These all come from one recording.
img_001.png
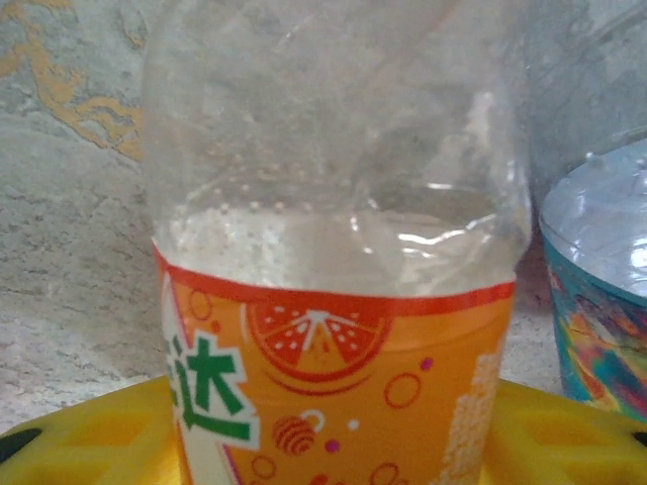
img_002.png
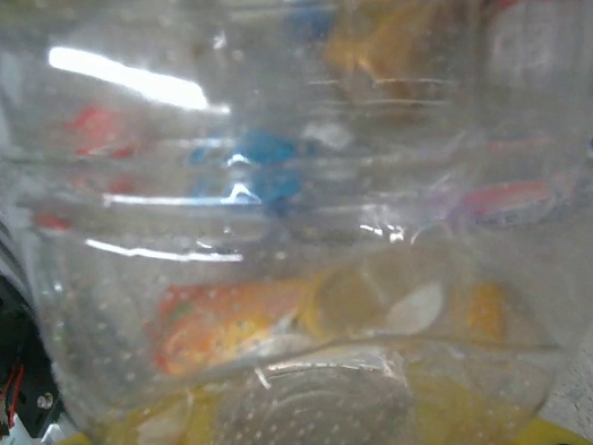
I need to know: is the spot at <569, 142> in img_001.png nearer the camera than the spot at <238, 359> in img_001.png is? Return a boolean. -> False
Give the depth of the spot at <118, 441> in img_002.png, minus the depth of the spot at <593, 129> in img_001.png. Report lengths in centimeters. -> -2.8 centimeters.
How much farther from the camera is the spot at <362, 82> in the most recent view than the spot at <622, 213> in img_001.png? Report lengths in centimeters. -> 8.7 centimeters.
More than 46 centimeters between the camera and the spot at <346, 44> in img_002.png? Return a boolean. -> False
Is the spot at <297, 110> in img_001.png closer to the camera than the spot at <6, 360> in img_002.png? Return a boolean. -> True
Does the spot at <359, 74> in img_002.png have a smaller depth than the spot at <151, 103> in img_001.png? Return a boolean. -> False
